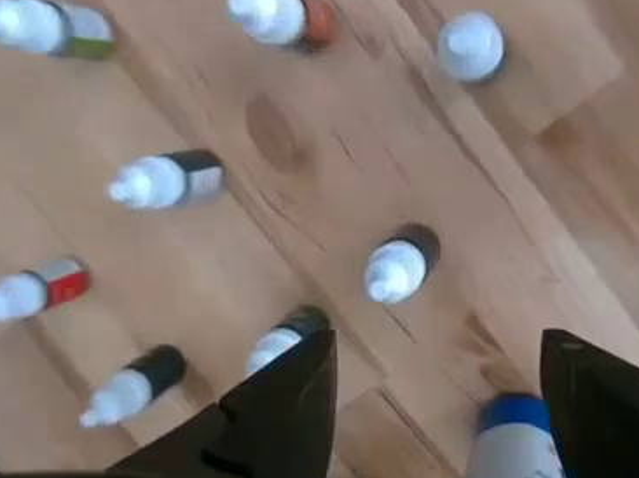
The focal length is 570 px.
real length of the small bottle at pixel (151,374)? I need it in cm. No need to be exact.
5 cm
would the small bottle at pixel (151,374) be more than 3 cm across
No
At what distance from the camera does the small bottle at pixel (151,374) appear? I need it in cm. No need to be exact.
23 cm
